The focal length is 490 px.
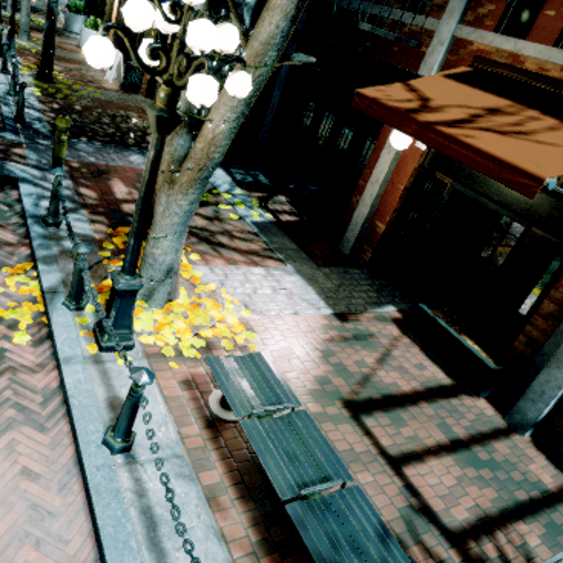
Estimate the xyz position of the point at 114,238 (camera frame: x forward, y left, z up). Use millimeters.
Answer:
(7154, 2541, 657)

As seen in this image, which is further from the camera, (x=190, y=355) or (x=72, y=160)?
(x=72, y=160)

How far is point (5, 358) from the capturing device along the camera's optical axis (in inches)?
188

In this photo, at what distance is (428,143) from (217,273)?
11.2 feet

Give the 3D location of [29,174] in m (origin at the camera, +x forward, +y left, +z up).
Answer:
(7.99, 4.36, 1.86)

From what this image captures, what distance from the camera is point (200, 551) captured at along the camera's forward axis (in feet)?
12.4

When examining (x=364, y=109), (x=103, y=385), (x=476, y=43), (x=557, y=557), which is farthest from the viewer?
(x=476, y=43)

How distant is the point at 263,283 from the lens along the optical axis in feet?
25.0

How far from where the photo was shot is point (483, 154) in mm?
5431

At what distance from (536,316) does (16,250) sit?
7102 millimetres

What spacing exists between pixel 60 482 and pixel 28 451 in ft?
1.33

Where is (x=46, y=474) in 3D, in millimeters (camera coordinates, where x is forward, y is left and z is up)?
(3949, 1947, -1588)

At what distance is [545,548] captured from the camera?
5.17 meters

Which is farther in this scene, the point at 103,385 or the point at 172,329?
the point at 172,329

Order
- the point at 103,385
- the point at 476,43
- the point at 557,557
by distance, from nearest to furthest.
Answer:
the point at 103,385 < the point at 557,557 < the point at 476,43

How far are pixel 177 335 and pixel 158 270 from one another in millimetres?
818

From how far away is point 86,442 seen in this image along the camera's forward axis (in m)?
4.15

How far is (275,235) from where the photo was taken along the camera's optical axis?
9315mm

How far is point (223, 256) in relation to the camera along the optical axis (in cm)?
792

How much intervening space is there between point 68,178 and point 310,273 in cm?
462

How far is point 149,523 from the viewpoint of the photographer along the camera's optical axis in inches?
150

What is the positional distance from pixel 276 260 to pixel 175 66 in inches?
193
